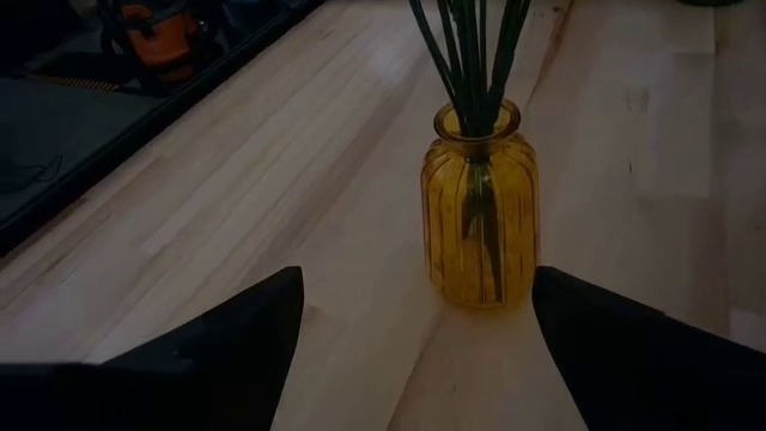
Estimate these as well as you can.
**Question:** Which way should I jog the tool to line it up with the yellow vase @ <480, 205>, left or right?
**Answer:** right

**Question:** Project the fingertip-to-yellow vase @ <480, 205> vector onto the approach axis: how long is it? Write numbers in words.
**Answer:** three inches

